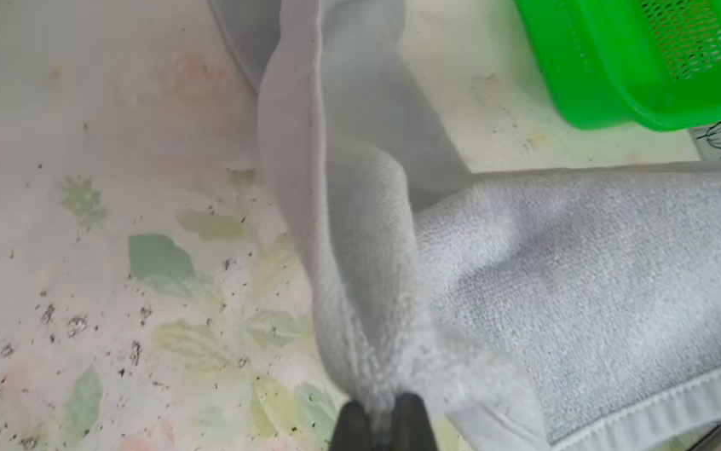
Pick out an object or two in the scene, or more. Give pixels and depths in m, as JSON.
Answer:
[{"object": "grey towel", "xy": [604, 290], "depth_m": 0.185}]

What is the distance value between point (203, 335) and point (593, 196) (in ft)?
0.88

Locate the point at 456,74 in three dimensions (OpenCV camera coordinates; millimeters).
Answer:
(91, -135, 526)

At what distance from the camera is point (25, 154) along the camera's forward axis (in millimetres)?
357

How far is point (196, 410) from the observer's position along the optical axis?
1.217 ft

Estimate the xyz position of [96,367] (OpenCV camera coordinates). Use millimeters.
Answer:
(-149, 71, 353)

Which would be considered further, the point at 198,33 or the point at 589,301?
the point at 198,33

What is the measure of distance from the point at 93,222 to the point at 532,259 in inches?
11.29

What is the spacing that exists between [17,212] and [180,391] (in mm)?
137

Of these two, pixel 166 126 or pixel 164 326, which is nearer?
pixel 164 326

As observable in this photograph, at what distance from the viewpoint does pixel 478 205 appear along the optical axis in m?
0.18

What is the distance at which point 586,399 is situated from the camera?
0.18m

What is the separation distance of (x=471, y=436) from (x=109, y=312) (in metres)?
0.27

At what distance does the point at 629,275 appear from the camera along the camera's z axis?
0.617ft

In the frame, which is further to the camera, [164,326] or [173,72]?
[173,72]

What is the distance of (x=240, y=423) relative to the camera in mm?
380

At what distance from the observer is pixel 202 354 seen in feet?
1.24

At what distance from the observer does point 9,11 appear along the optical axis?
14.52 inches
